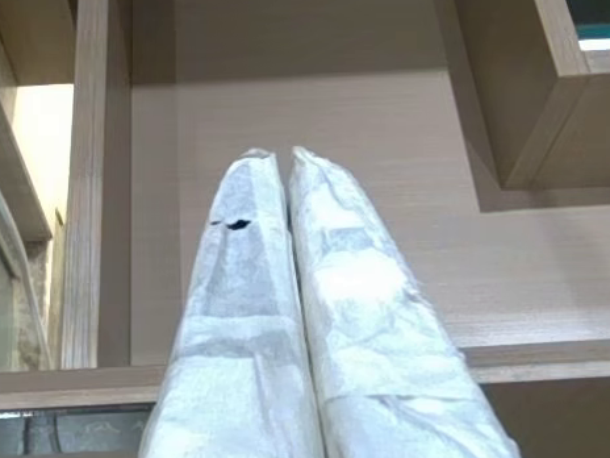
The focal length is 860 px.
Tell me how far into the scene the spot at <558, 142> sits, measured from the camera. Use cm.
53.6
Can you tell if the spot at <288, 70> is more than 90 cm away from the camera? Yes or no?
no
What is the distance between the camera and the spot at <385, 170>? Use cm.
57.6
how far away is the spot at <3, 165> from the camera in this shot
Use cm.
64.5
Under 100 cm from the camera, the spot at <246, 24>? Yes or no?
yes
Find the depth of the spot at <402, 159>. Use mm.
580
